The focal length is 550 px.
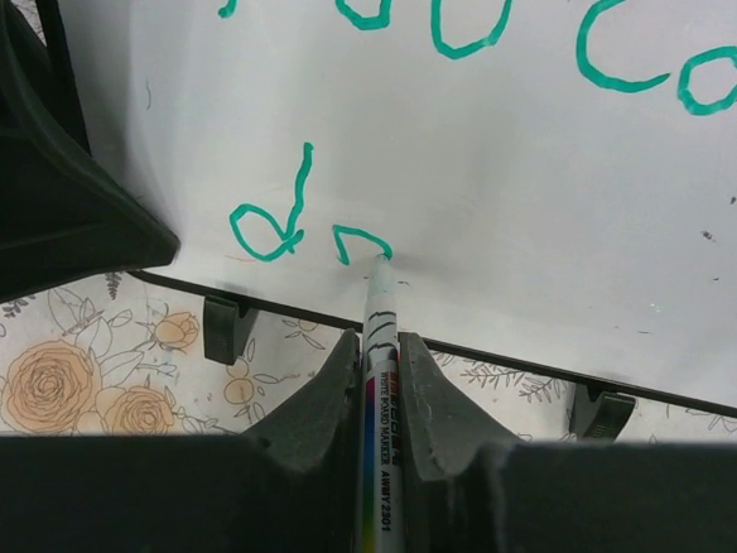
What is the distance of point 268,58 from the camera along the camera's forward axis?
15.8 cm

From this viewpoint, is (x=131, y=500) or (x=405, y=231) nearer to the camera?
(x=131, y=500)

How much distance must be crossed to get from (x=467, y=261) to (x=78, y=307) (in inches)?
6.78

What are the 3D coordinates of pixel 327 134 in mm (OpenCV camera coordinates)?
(-13, -44, 171)

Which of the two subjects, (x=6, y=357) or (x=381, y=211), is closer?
(x=381, y=211)

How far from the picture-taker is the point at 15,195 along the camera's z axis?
15.2cm

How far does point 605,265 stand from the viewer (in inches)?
7.40

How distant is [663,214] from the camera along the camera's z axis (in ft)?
0.560

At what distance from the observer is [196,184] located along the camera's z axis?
191mm

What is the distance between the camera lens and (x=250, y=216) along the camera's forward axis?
0.197m

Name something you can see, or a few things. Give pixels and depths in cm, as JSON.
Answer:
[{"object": "marker", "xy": [377, 405], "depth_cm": 12.1}]

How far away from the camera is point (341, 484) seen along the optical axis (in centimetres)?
7.8

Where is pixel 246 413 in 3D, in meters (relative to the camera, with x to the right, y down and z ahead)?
(-0.052, 0.059, 0.236)

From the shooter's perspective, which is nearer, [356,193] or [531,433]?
[356,193]

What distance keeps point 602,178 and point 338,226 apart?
8.8 centimetres

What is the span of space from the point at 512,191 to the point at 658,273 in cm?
6.2

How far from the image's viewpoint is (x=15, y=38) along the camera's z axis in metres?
0.159
